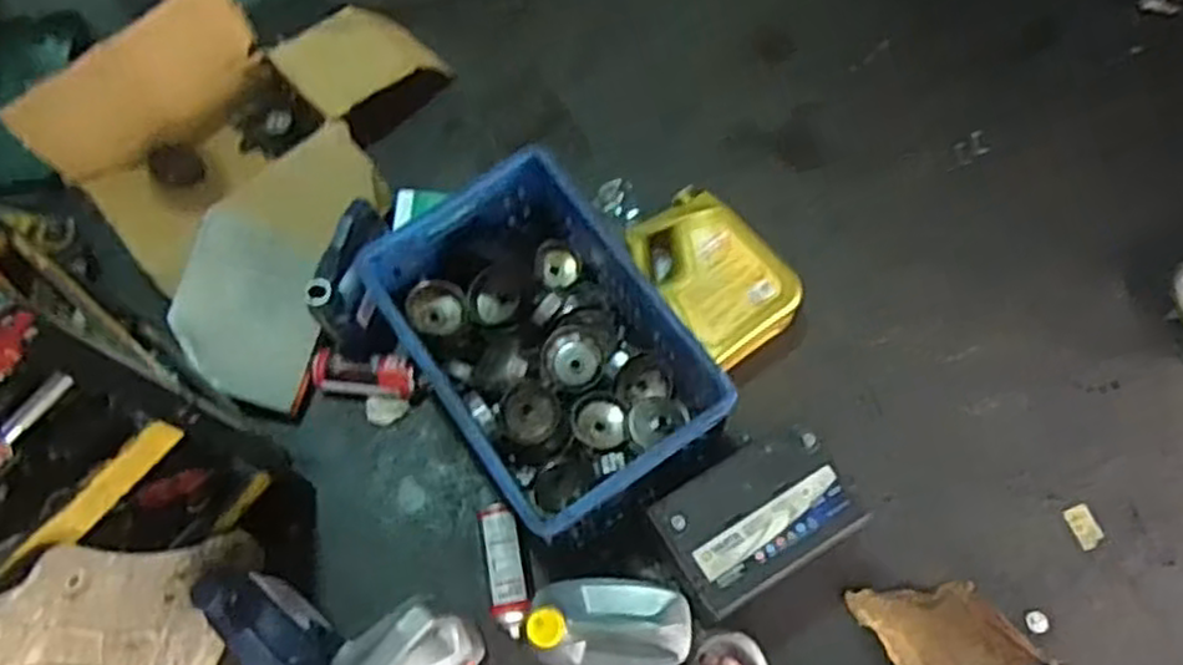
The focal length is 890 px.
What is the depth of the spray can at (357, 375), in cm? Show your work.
Opposite edges: (310, 368), (415, 378)
Physical size ≈ 16.7 cm
Apparent size = √((415 − 310)² + (378 − 368)²) = 105 px
Depth = focal length × physical size / apparent size = 890 × 16.7 / 105 = 141.6 cm
